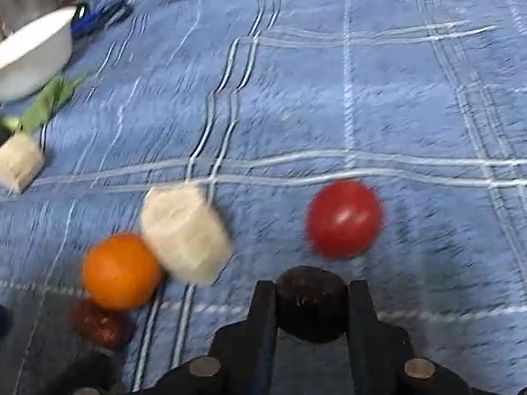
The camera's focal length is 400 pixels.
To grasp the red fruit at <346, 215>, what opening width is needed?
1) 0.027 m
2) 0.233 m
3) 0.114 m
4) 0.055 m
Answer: 1
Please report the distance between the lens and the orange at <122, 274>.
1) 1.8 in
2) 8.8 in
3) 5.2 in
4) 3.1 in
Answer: 3
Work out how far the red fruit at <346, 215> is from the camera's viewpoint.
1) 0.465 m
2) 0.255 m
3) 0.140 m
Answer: 3
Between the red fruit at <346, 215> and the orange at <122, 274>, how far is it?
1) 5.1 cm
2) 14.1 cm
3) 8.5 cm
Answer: 3
